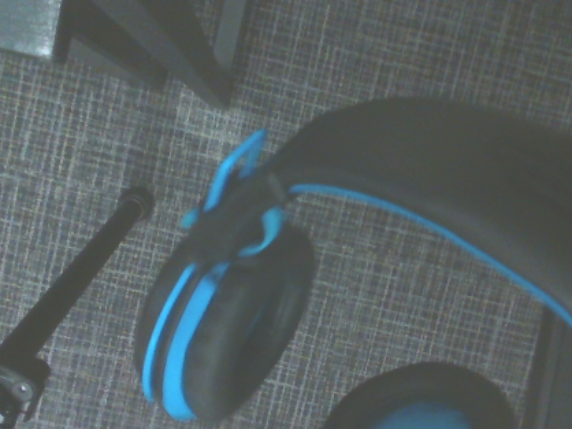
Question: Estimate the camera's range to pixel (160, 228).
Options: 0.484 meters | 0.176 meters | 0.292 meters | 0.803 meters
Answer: 0.803 meters

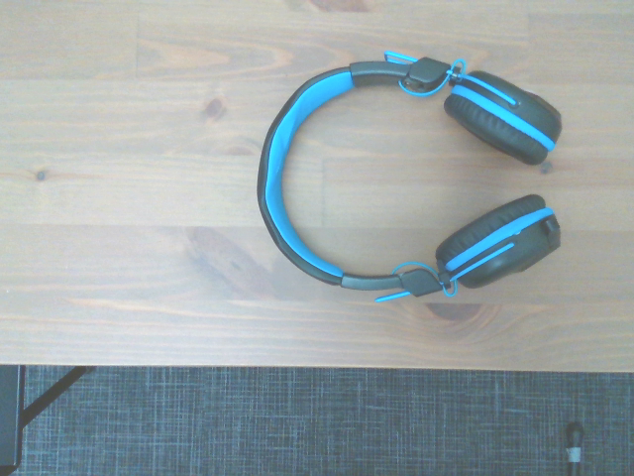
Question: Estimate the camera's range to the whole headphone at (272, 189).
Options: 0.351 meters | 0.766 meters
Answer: 0.351 meters

